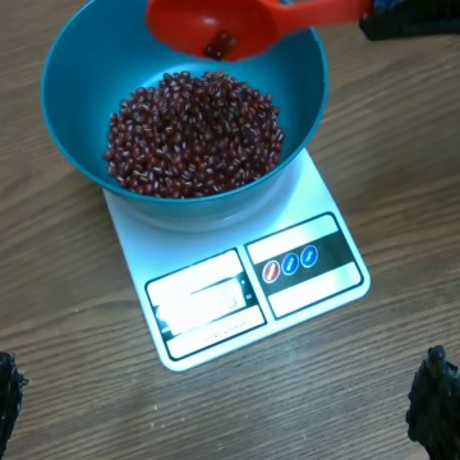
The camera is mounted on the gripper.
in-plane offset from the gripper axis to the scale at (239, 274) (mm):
12 to the right and 78 down
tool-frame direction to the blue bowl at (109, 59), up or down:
up
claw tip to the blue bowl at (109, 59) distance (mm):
257
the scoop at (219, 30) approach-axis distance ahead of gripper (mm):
159
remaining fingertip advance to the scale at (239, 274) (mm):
170
